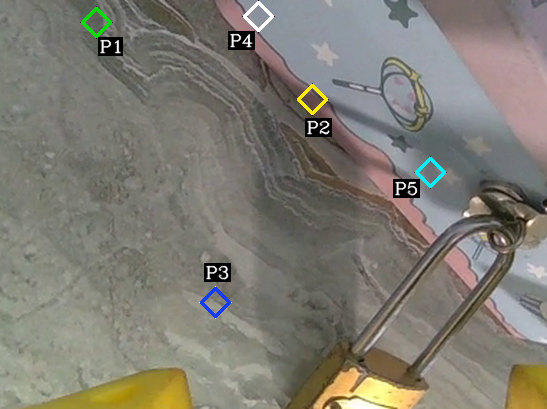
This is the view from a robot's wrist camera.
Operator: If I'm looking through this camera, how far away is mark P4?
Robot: 5.0 in
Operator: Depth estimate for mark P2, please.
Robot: 5.6 in
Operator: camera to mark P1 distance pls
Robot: 4.9 in
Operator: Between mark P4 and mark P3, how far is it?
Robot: 2.7 in
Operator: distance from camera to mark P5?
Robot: 5.4 in
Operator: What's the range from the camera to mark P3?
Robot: 5.5 in
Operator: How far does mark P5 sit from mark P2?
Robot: 1.4 in
